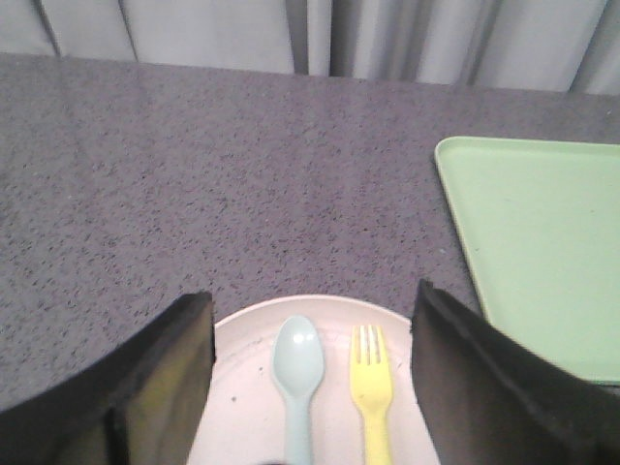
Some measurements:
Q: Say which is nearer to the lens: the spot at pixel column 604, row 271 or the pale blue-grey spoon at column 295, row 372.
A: The pale blue-grey spoon at column 295, row 372.
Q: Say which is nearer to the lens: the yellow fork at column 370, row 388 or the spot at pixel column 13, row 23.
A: The yellow fork at column 370, row 388.
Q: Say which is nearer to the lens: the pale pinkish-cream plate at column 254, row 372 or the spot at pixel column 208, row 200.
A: The pale pinkish-cream plate at column 254, row 372.
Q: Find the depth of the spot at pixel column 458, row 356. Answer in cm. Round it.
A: About 9 cm.
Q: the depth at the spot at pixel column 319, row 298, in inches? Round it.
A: About 12 in.
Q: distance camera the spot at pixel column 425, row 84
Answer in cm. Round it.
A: About 59 cm.
